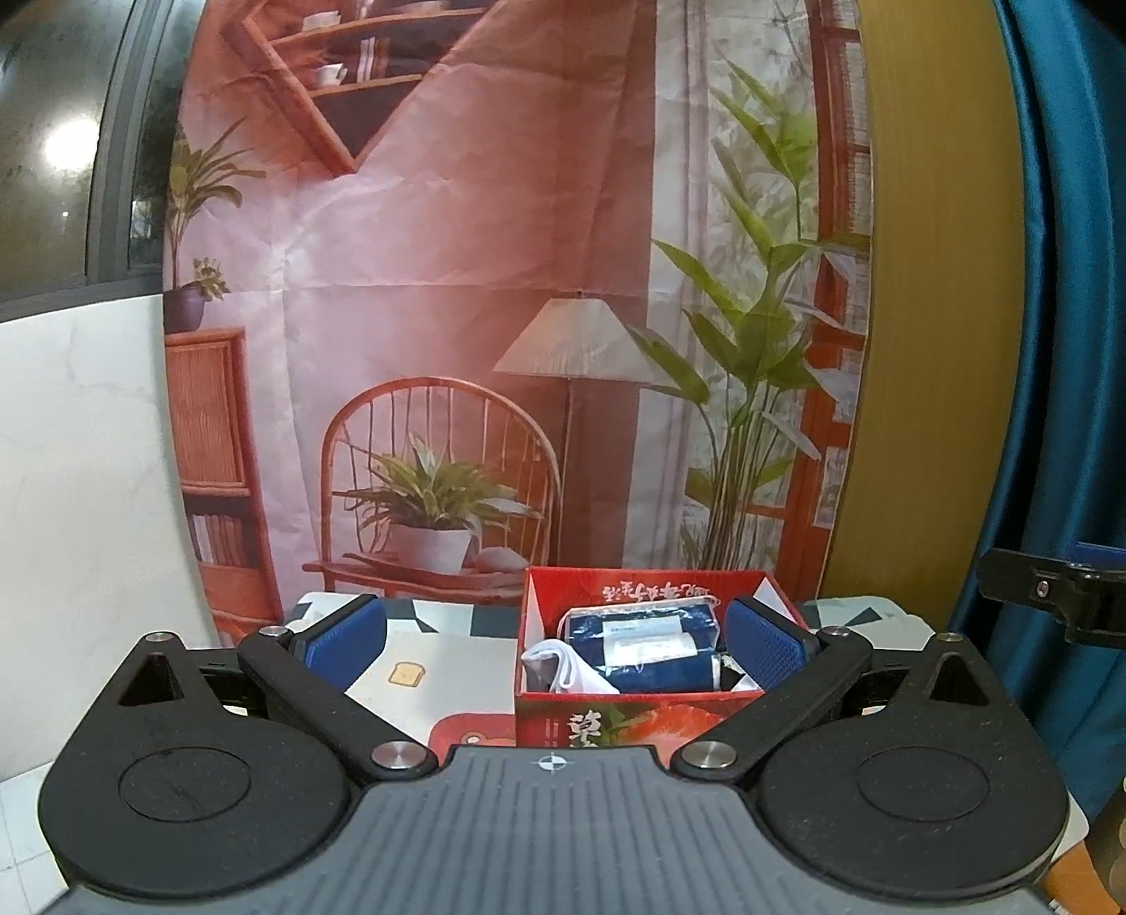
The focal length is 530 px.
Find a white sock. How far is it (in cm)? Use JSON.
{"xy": [563, 664], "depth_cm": 42.1}
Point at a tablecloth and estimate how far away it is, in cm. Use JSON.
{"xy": [429, 647], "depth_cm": 64.0}
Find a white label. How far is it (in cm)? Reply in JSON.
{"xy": [643, 643], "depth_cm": 48.4}
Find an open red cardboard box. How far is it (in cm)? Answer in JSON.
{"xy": [535, 717], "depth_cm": 40.4}
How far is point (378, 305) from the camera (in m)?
0.722
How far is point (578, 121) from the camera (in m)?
0.632
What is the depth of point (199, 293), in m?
0.704
